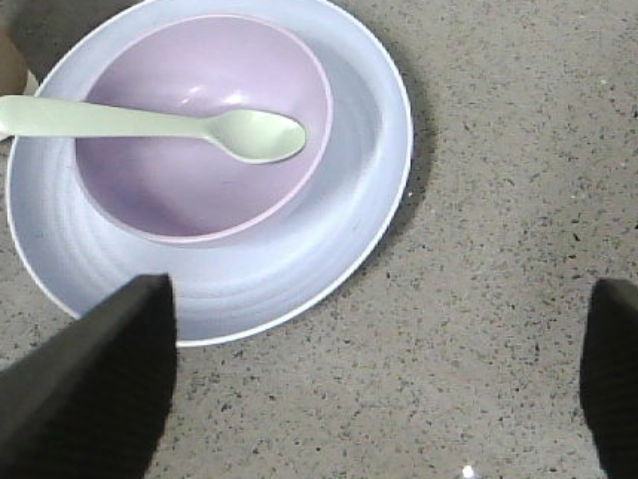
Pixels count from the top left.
How far does the spoon @ (x=253, y=136) sit to either side of the jaws? Report lengths in cm.

left 7.0

left or right to line up w/ the small round lavender plastic bowl @ (x=173, y=191)?

left

Along the gripper's forward direction, how far do the fingertips have left to the spoon @ (x=253, y=136)? Report lengths in cm. Leave out the unit.

28.2

